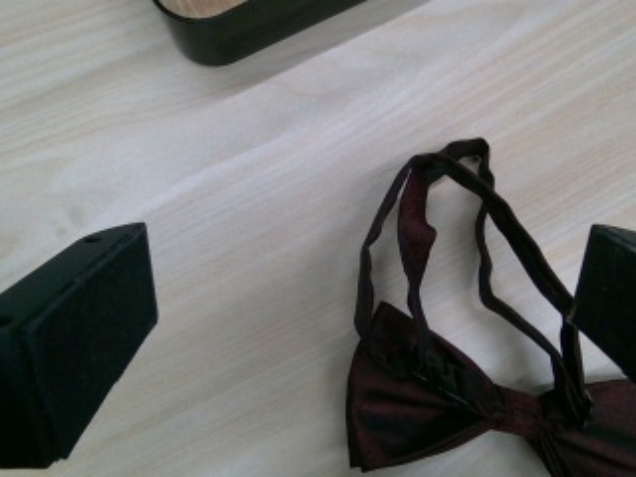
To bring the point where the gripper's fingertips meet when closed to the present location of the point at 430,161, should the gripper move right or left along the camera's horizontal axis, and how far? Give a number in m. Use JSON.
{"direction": "right", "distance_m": 0.030}

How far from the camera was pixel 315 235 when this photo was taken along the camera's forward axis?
175mm

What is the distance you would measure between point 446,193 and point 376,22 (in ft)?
0.28

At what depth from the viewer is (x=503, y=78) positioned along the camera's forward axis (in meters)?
0.19

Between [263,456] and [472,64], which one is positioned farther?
[472,64]

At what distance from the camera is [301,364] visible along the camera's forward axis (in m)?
0.17

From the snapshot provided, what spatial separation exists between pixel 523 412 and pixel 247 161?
147 millimetres

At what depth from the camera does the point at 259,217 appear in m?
0.18

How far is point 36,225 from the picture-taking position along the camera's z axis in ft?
0.57

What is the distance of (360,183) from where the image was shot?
0.18 meters

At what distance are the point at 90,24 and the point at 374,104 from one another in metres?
0.13

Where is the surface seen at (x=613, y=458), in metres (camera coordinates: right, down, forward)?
(0.113, 0.084, 0.159)

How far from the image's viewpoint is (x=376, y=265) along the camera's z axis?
174 mm

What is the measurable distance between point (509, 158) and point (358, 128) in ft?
0.22

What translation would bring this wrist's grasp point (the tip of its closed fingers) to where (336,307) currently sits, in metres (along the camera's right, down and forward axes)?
(-0.006, 0.025, 0.060)

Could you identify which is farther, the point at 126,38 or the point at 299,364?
the point at 126,38

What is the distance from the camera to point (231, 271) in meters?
0.17

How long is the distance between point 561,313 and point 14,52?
24.9 cm

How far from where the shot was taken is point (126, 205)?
0.574ft

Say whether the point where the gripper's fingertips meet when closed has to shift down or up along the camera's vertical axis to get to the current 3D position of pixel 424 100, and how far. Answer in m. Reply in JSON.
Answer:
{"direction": "up", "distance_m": 0.062}

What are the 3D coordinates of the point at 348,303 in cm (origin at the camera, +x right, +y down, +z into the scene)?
(1.2, 2.6, 17.1)

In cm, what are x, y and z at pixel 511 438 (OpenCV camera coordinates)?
(7.5, 7.8, 16.4)

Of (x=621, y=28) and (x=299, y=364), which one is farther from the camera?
(x=621, y=28)

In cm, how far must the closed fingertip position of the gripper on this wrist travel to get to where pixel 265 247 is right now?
7.2
